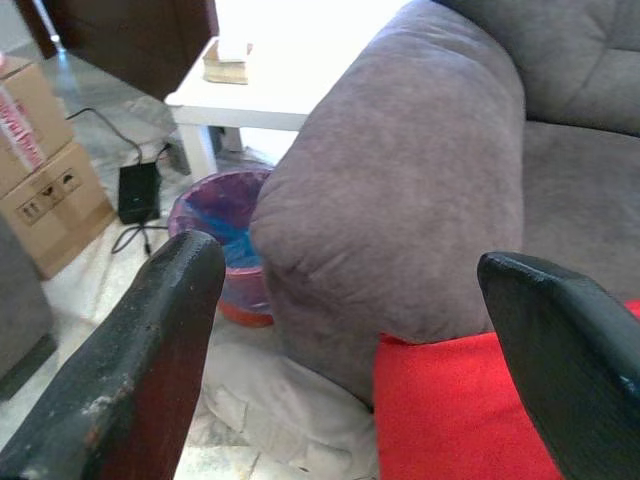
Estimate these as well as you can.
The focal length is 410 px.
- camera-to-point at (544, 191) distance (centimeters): 56.6
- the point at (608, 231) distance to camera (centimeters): 50.7
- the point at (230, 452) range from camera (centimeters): 74.0
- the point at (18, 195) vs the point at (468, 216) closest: point at (468, 216)
